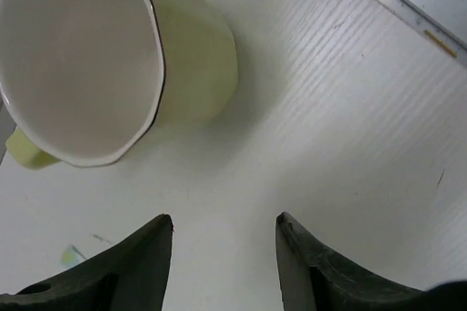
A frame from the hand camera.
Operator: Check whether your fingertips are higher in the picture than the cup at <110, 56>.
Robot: No.
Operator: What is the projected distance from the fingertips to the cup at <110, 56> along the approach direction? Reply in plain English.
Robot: The approach depth from the fingertips to the cup at <110, 56> is about 64 millimeters.
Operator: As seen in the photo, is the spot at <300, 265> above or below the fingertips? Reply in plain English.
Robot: The spot at <300, 265> appears below the fingertips in the photo.
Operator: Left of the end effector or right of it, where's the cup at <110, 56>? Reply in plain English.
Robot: The cup at <110, 56> lies to the gripper's left.
